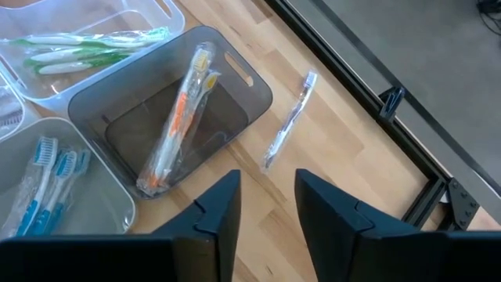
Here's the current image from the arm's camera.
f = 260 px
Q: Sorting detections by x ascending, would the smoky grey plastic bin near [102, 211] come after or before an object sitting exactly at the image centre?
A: Before.
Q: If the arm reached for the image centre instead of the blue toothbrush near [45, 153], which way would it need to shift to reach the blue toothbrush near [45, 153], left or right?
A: Left.
